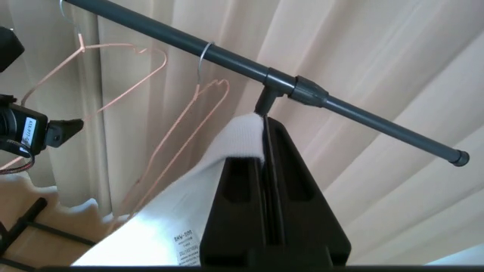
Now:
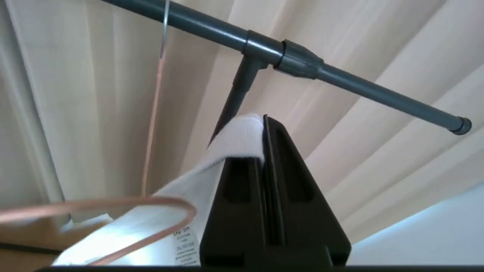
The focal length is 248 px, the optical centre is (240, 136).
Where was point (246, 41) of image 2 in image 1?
[267, 76]
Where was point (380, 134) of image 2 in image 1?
[404, 168]
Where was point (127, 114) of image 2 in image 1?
[171, 126]
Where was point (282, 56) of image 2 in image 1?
[294, 88]
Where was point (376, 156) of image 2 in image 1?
[400, 190]
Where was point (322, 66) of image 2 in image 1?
[327, 98]
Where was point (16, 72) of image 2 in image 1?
[93, 85]
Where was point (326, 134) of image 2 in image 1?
[348, 163]
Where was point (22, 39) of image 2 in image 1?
[103, 61]
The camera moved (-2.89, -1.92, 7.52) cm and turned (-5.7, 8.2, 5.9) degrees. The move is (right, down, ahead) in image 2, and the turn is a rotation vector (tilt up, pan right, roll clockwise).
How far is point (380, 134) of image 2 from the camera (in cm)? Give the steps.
Match in image 1: (404, 168)
Lens distortion: small
Without the rotation = (404, 168) rotated by (5.7, -8.2, -5.9) degrees = (358, 128)
Disparity in x = 358 − 380 = -22 px
Pixels from centre = 358 − 240 = 118 px
Depth = (focal length × move right − pixels from centre × move ahead) ÷ disparity = (248 × (-2.89) − 118 × 7.52) ÷ (-22) = (-716.72 − 887.36) ÷ (-22) = -1604.08 ÷ (-22) = 72.9 cm
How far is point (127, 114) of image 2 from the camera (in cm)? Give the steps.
Match in image 1: (171, 126)
Lens distortion: small
Without the rotation = (171, 126) rotated by (5.7, -8.2, -5.9) degrees = (128, 109)
Disparity in y = 109 − 114 = -5 px, too small to triangulate
Estimated depth ≈ 69.8 cm
